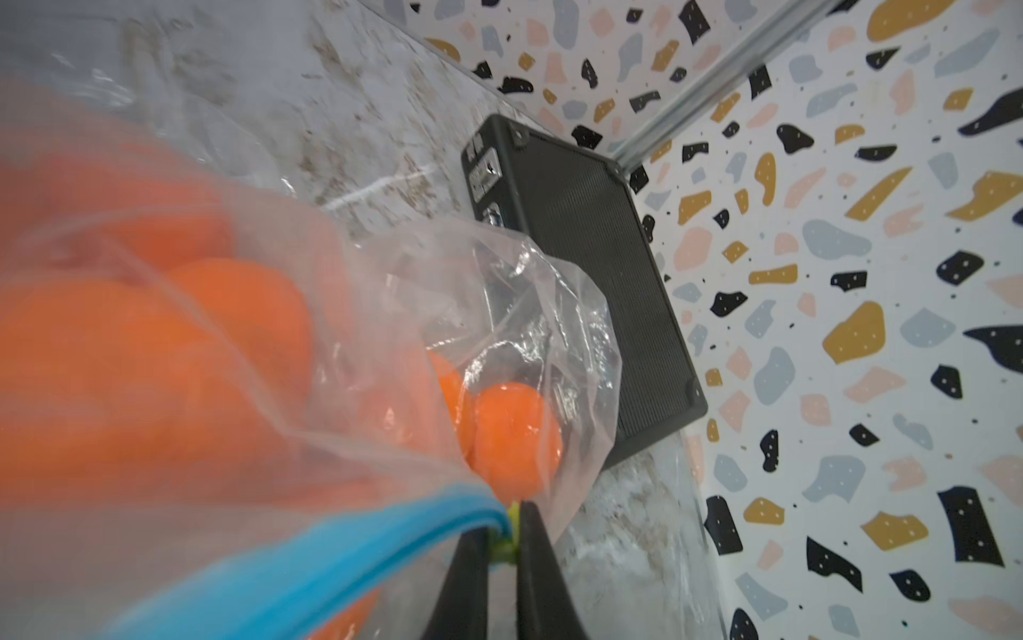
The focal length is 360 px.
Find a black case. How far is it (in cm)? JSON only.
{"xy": [555, 194], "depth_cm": 33.8}
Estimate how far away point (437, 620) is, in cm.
6.1
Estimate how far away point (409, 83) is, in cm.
36.2
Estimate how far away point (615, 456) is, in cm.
27.0
